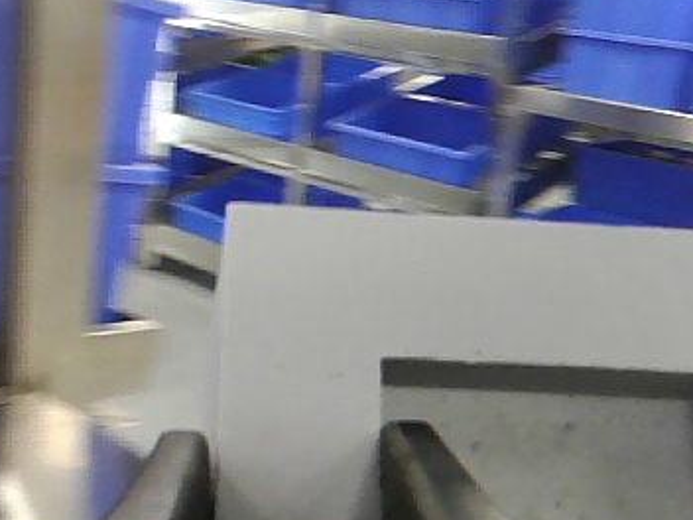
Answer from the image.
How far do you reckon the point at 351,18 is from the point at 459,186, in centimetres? 52.4 centimetres
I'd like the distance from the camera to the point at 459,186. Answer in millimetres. The point at 459,186 sits about 2609 millimetres away.
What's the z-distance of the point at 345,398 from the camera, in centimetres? The depth is 12.3 centimetres.
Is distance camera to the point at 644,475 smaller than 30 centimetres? Yes
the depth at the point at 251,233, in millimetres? The point at 251,233 sits about 129 millimetres away.
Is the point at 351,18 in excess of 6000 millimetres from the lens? No
